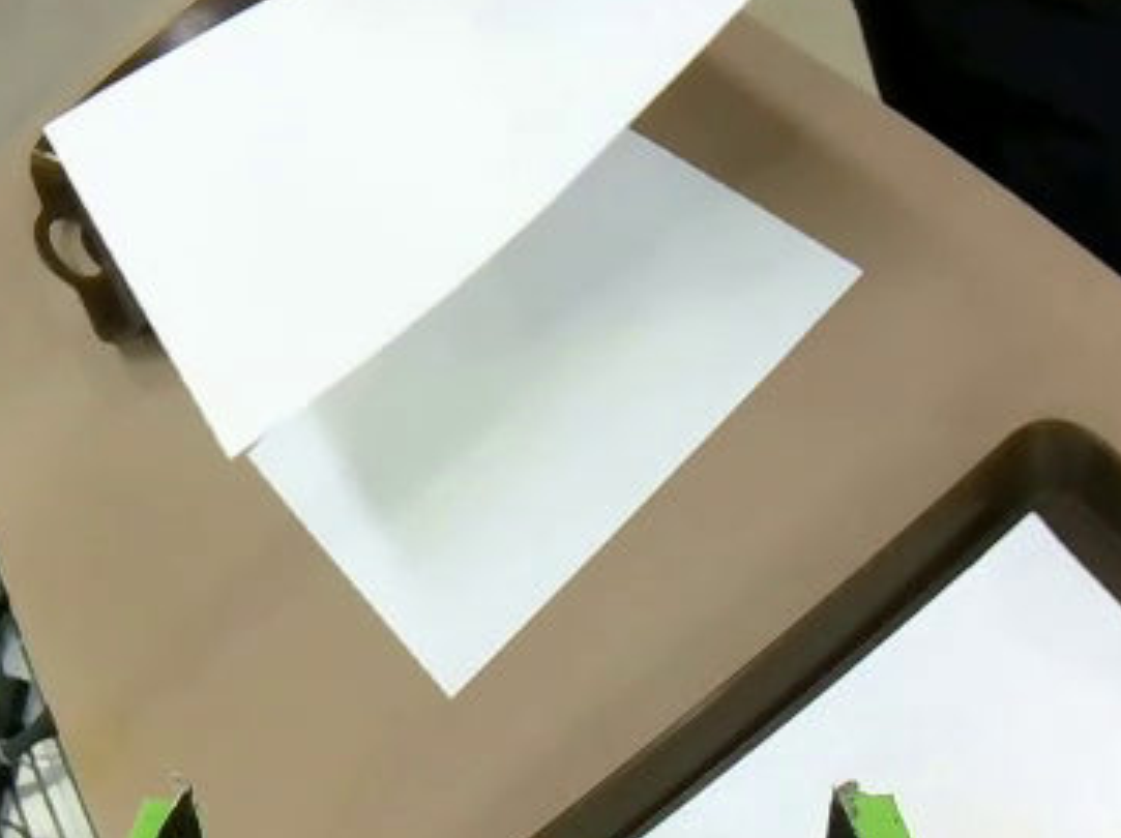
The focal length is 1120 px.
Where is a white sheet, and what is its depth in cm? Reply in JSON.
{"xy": [461, 473], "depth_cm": 58.5}
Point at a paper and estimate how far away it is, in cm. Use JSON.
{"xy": [1088, 814], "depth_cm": 39.7}
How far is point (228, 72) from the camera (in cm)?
52.8
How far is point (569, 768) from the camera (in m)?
0.499
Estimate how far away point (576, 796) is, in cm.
49.4
